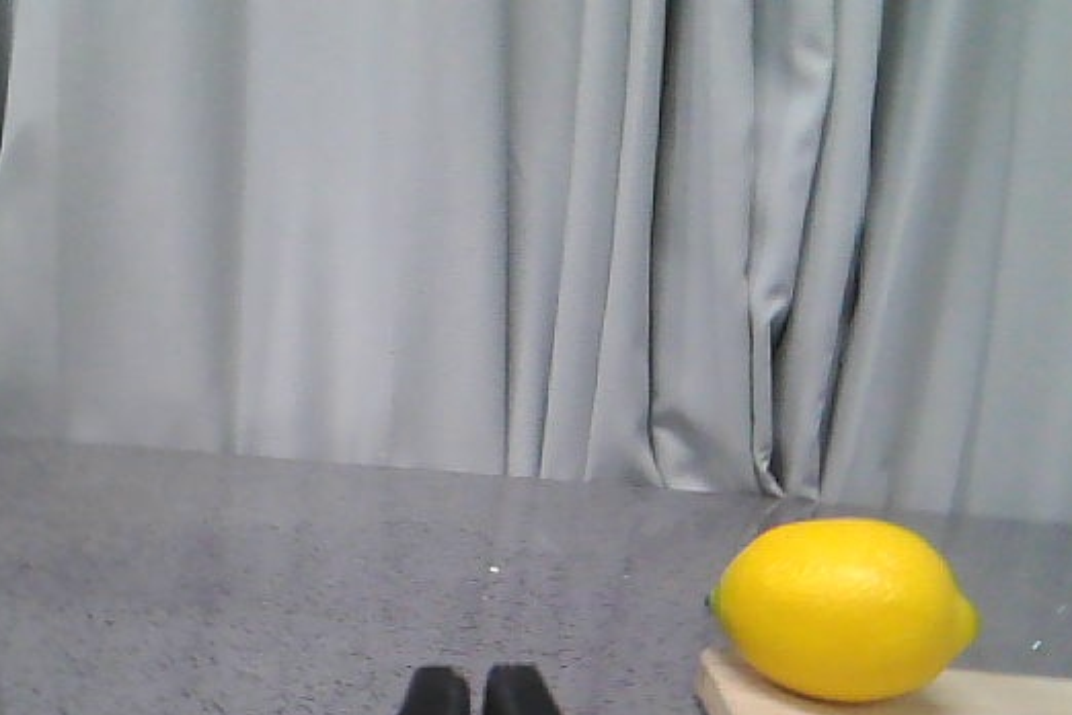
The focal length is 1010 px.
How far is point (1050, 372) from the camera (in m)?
0.757
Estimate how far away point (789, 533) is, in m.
0.380
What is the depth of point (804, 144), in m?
0.670
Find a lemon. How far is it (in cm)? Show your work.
Pixel: (843, 609)
Opposite edges: (773, 679), (918, 534)
Apparent size = √((918 − 773)² + (679 − 534)²) = 205 px
Real size ≈ 7.4 cm
Depth = focal length × real size ÷ apparent size = 1010 × 7.4 ÷ 205 = 36.5 cm
